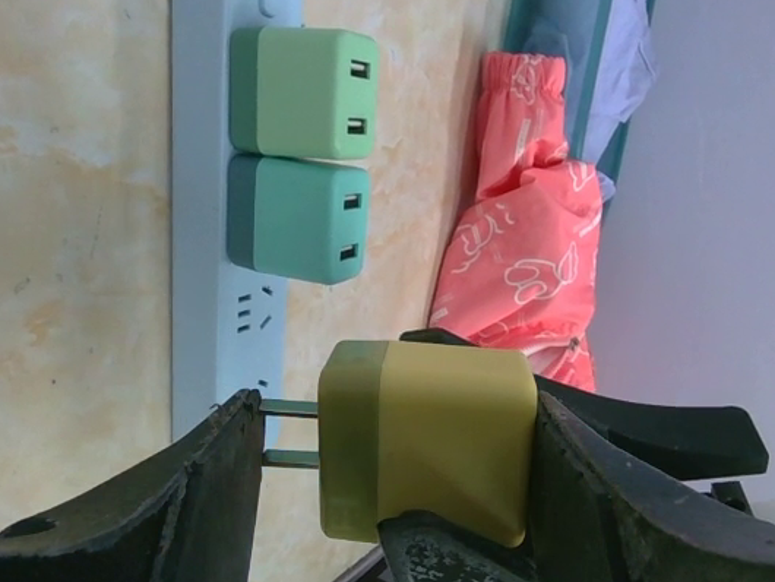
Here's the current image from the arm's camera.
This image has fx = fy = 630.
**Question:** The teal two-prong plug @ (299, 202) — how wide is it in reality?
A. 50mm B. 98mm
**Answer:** A

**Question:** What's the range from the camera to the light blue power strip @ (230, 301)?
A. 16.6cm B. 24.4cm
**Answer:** B

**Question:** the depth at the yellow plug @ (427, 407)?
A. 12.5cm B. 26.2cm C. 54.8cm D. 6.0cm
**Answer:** A

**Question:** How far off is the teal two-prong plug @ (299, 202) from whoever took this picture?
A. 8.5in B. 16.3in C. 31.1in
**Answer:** A

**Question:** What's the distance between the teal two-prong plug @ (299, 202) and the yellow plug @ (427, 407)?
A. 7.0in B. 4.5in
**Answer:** B

